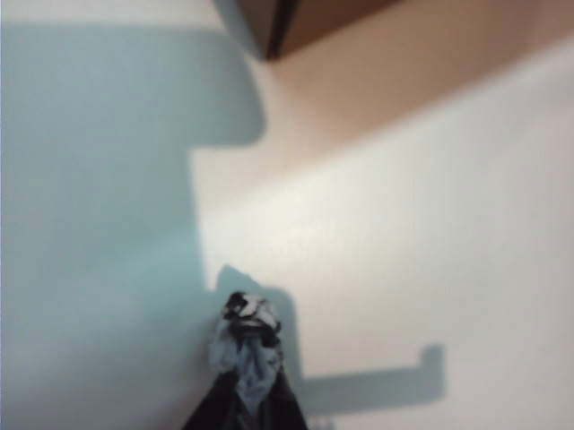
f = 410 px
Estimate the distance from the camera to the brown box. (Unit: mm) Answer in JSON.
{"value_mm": 89}
